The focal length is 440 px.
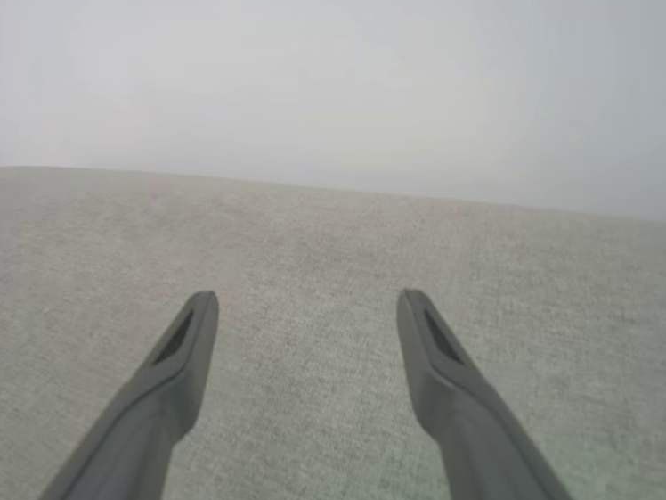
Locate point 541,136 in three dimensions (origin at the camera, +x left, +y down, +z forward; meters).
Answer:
(-0.176, -0.096, 0.378)

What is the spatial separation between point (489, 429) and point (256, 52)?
0.421 metres

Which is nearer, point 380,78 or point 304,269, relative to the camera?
point 304,269

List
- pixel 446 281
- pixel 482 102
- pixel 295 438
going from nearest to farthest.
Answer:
pixel 295 438
pixel 446 281
pixel 482 102

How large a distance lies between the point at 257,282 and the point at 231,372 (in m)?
0.063

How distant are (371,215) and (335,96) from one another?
0.565ft

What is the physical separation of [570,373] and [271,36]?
36.7cm

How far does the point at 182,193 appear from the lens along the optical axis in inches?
13.93

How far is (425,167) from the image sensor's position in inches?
16.77

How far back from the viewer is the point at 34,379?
199 millimetres

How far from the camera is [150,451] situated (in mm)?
73

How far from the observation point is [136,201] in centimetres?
35.0

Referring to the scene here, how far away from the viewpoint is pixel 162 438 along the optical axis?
0.077m

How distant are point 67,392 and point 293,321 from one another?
0.108 meters

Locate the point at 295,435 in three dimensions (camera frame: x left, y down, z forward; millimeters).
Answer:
(15, 70, 169)

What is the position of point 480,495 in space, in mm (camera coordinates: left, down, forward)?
(-21, 34, 65)

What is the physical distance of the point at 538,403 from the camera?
0.174 meters

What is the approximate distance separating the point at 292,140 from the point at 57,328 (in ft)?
0.987

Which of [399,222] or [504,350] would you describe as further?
[399,222]

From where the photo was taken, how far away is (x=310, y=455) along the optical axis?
0.161m

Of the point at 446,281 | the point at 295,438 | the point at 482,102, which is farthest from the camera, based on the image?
the point at 482,102

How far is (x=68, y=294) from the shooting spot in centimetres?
25.0
